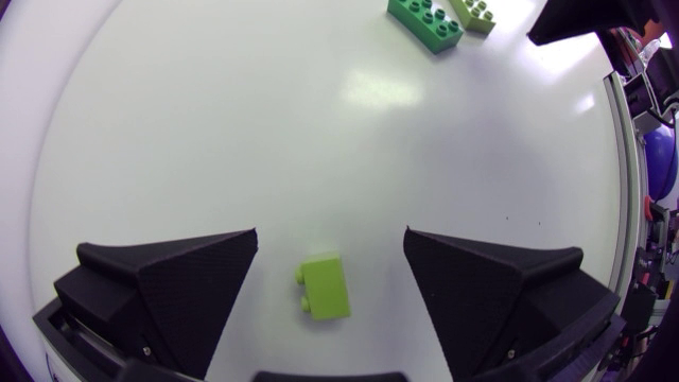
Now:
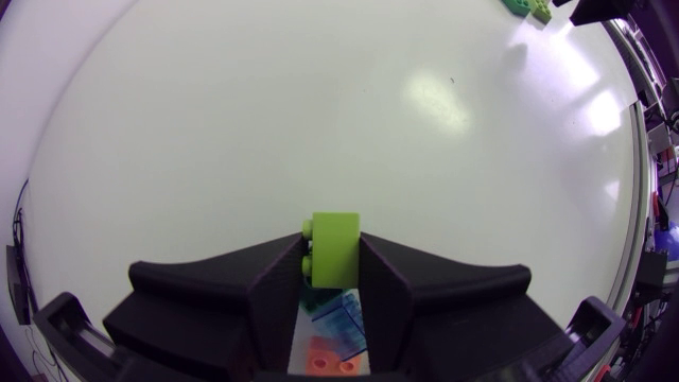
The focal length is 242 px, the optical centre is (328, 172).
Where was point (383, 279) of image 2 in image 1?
on the gripper
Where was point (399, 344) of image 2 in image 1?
on the gripper
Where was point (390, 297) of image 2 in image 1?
on the gripper
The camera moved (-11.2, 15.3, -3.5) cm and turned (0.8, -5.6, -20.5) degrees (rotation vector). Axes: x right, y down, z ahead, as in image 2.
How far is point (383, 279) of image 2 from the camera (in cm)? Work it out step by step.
Match in image 1: it moves with the camera, so can't triangulate
Estimated depth ≈ 6.3 cm
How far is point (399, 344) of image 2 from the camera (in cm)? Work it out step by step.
Match in image 1: it moves with the camera, so can't triangulate
Estimated depth ≈ 4.3 cm
